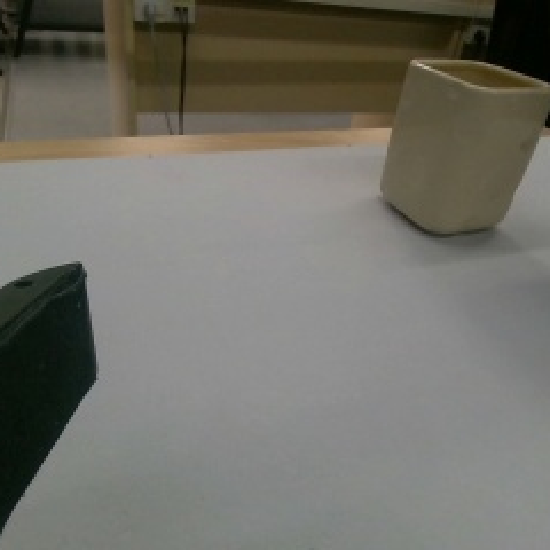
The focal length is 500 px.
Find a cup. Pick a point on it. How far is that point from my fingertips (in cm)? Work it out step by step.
Where the fingertips would meet: pixel (330, 284), depth ≈ 11.2 cm
Cup: pixel (473, 108), depth ≈ 31.1 cm
Ahead = object depth - fingertip depth = 31.1 - 11.2 = 19.9 cm
Right of the fingertips ≈ 10.7 cm
Down from the fingertips ≈ -10.7 cm
Distance = sqrt(ahead^2 + right^2 + down^2) = sqrt(19.9^2 + 10.7^2 + (-10.7)^2) = 25.0 cm
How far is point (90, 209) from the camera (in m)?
0.341
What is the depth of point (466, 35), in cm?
175.0
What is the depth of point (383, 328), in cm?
27.6
